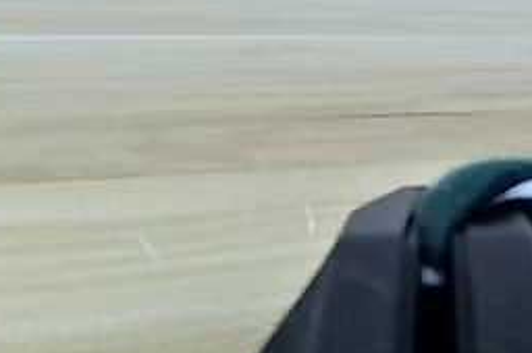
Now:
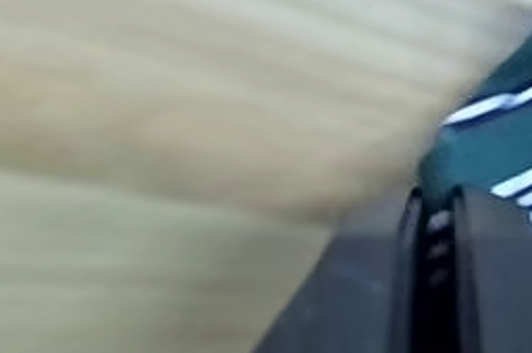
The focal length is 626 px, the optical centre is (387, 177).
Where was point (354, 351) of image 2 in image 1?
on the gripper
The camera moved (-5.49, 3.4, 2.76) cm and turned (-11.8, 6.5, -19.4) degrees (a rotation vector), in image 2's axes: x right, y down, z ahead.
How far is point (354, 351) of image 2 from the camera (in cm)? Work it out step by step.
Match in image 1: it moves with the camera, so can't triangulate
Estimated depth ≈ 6.4 cm
